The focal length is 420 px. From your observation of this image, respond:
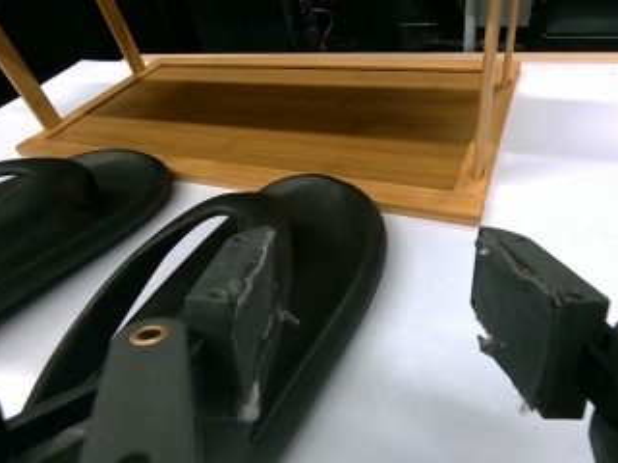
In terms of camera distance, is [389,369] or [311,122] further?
[311,122]

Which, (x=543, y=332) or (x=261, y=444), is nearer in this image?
(x=543, y=332)

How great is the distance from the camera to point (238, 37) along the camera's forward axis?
1.525 meters

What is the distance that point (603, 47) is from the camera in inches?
36.86

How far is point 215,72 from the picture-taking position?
1.704ft

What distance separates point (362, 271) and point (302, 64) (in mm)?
341

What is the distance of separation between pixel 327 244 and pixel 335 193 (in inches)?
1.66

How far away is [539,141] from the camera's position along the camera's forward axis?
11.92 inches

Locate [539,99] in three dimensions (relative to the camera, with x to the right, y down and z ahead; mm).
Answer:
(197, -113, 344)

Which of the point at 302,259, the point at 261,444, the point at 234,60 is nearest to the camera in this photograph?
the point at 261,444

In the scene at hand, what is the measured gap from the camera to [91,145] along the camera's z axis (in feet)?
1.419

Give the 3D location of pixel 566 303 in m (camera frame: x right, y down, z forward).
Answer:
(0.042, 0.012, 0.066)

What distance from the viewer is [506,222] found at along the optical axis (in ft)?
0.823

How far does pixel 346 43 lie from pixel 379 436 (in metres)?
1.889

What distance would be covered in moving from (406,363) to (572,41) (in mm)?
1092

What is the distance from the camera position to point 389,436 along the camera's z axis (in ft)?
0.581

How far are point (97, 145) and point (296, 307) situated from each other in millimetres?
323

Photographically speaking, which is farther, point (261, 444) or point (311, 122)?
point (311, 122)

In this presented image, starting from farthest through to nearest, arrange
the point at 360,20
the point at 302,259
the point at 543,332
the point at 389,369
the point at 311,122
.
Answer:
the point at 360,20, the point at 311,122, the point at 302,259, the point at 389,369, the point at 543,332

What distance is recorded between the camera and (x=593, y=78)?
35.1cm

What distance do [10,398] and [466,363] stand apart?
23.8cm

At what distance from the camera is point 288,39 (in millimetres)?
1558

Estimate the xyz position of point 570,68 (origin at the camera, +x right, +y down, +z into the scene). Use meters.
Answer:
(0.243, -0.152, 0.372)
